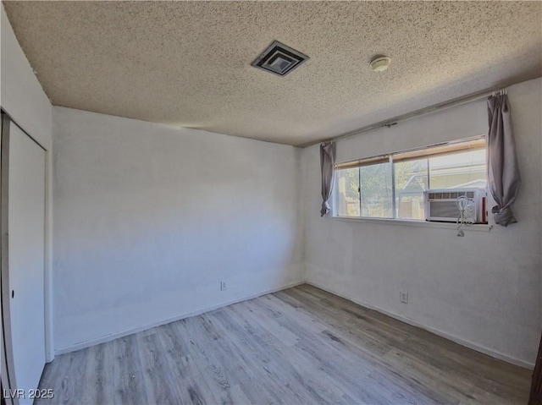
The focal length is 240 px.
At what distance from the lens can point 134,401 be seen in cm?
173

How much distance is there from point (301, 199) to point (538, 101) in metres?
2.90

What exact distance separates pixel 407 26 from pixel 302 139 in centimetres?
237

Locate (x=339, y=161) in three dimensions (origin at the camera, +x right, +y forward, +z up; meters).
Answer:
(1.01, 3.57, 0.60)

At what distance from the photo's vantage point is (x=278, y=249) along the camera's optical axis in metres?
3.88

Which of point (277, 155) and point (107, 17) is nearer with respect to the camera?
point (107, 17)

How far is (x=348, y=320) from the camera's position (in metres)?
2.86

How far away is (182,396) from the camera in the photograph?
1.78m

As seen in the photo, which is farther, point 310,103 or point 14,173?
point 310,103

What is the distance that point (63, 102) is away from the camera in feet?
7.28

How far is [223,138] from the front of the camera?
3.32m

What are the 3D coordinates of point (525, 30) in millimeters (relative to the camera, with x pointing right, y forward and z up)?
(1432, 1354, 972)

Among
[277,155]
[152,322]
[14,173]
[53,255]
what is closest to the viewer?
[14,173]

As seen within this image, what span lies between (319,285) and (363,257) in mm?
999

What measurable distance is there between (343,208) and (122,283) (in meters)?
2.99

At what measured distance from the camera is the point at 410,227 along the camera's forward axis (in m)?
2.73

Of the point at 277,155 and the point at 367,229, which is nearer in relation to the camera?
the point at 367,229

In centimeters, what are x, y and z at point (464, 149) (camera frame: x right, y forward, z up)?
(190, 236, 52)

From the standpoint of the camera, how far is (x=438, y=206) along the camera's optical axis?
97.1 inches

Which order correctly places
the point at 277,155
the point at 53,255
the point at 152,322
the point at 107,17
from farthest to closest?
1. the point at 277,155
2. the point at 152,322
3. the point at 53,255
4. the point at 107,17

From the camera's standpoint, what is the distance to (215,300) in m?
3.22

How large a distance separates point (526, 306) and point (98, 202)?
13.1 feet

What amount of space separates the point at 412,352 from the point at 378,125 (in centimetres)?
247
